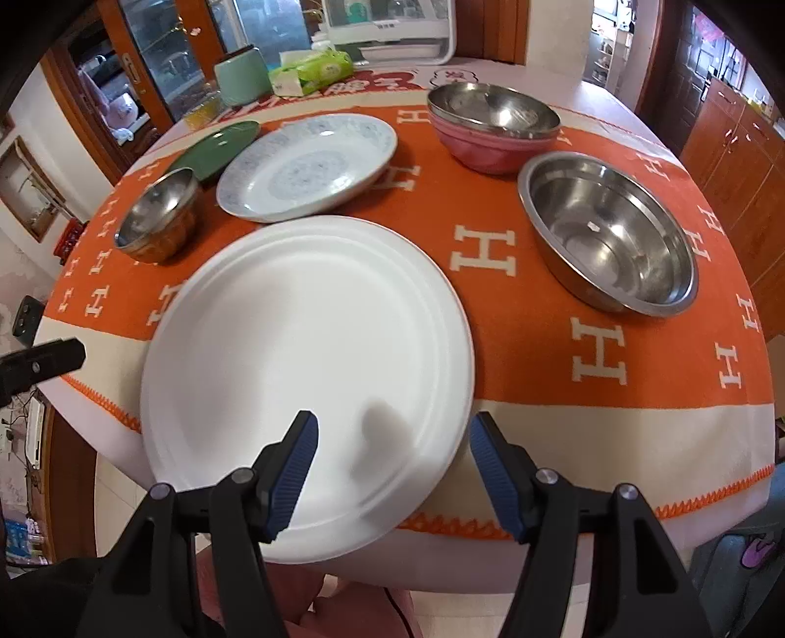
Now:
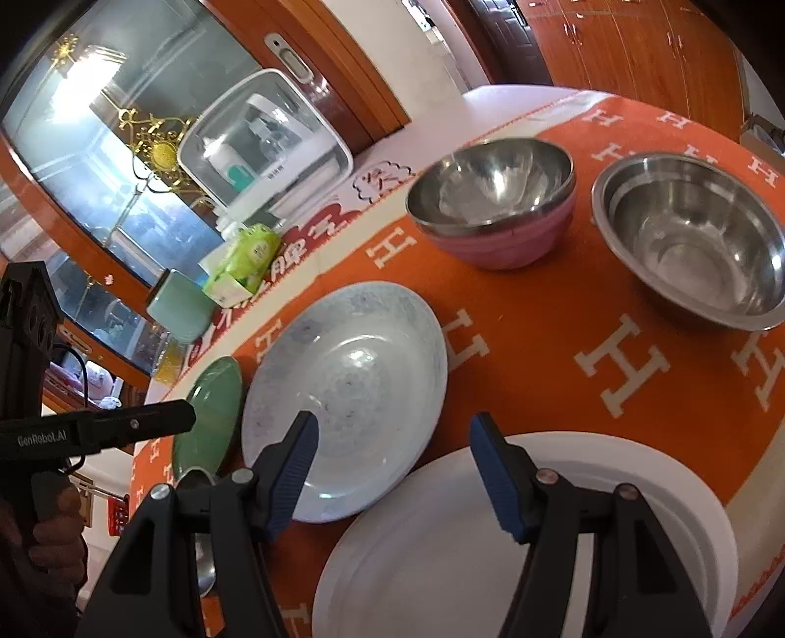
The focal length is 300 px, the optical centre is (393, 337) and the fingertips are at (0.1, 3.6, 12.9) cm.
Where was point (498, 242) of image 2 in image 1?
[459, 132]
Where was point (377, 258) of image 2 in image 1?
[401, 117]
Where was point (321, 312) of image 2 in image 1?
[337, 121]
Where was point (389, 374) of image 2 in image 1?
[346, 170]
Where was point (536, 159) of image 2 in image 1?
[539, 120]
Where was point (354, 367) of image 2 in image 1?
[330, 159]
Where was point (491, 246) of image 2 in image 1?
[453, 132]
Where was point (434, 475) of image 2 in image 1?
[318, 220]
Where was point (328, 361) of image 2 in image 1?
[318, 150]
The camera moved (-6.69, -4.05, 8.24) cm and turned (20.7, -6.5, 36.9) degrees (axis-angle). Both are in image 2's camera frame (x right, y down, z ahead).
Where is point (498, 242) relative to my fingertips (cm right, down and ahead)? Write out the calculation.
Match in image 1: (459, 132)
Lens distortion: too large to triangulate
Depth by eye ~ 15.2 cm
Right of the camera ~ 5.8 cm
Down from the camera ~ -5.3 cm
Offset = (right, down, depth) - fingertips = (5.8, -5.3, 15.2) - (0.1, 3.6, 12.9) = (5.7, -8.9, 2.3) cm
Would the fingertips close on that exact spot? no
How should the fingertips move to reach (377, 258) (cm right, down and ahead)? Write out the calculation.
Match in image 1: (401, 117)
Lens distortion: too large to triangulate
Depth by eye ~ 29.6 cm
Right of the camera ~ -1.6 cm
Down from the camera ~ -8.0 cm
Offset = (right, down, depth) - fingertips = (-1.6, -8.0, 29.6) - (0.1, 3.6, 12.9) = (-1.7, -11.6, 16.7) cm
Would the fingertips close on that exact spot? no
